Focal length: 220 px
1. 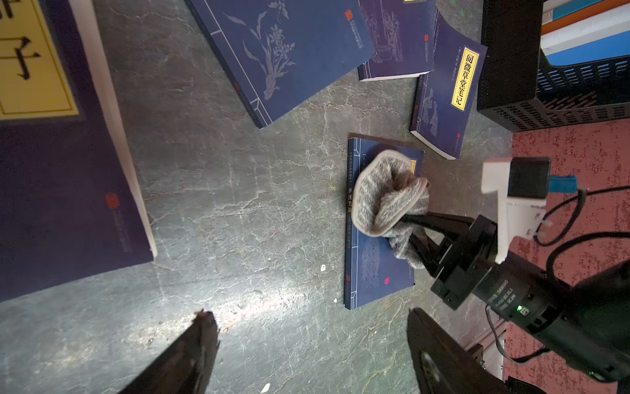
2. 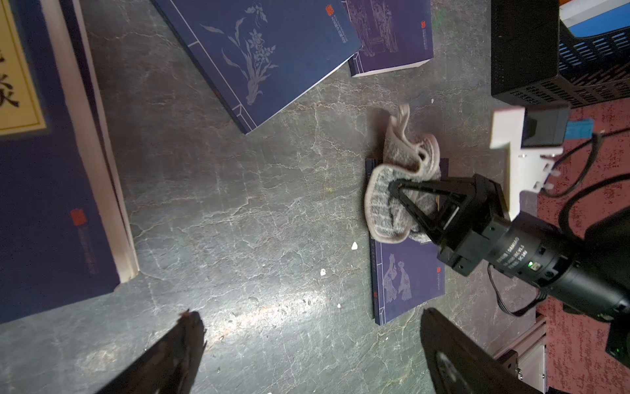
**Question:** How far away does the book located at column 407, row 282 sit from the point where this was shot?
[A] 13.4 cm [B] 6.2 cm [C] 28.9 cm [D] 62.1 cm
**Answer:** C

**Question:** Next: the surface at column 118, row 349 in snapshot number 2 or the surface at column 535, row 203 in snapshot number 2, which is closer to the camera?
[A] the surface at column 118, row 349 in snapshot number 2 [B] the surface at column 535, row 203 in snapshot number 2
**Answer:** A

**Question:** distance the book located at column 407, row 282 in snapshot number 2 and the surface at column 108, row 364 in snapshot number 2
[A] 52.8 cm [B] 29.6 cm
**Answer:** B

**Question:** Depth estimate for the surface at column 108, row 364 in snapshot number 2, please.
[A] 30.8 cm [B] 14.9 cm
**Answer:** B

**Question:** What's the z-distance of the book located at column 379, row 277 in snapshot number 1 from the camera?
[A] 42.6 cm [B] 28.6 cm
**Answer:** B

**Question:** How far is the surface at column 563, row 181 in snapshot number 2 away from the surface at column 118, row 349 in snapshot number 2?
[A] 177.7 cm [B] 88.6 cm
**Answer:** B

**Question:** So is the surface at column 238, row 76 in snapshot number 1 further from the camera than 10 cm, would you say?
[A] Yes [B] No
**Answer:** A

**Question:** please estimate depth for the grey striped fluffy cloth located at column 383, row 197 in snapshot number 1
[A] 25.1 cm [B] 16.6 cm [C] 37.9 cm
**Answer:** A

